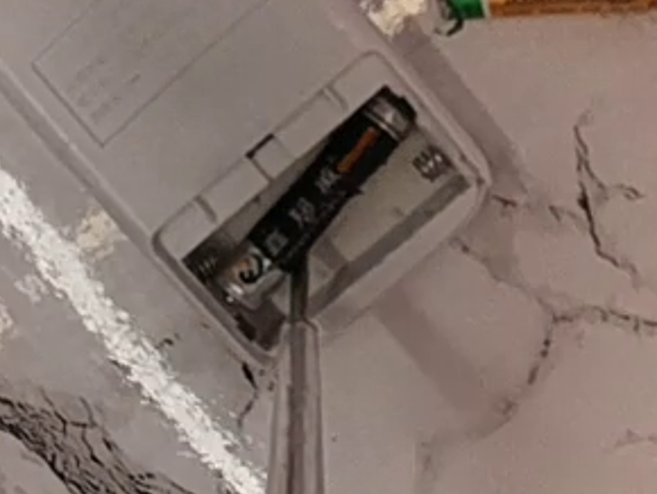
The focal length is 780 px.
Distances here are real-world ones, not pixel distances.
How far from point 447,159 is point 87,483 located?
0.098 metres

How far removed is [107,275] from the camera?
0.143 metres

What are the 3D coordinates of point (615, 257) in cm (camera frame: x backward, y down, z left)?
(-14.7, 0.2, -5.6)

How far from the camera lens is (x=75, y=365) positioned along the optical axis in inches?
5.79

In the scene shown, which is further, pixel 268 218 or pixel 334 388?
pixel 334 388

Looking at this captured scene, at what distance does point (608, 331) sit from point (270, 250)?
0.072m

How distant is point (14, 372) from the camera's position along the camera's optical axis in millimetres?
147

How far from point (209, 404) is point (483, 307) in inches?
2.22

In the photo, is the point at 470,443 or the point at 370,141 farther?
the point at 470,443

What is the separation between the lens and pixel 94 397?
14.9 centimetres

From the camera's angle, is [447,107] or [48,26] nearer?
[48,26]

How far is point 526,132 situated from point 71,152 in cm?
8.1

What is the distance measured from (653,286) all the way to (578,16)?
55 millimetres

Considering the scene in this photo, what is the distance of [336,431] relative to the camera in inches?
6.01

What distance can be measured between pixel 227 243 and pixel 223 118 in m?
0.021

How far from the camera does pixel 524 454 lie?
0.156 metres

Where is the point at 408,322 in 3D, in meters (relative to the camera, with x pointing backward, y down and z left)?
(-0.148, 0.014, -0.015)

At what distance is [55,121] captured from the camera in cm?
11.9

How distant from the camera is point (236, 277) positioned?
0.128 meters

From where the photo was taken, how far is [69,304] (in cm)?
14.4

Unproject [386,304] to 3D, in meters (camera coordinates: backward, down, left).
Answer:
(-0.147, 0.011, -0.011)
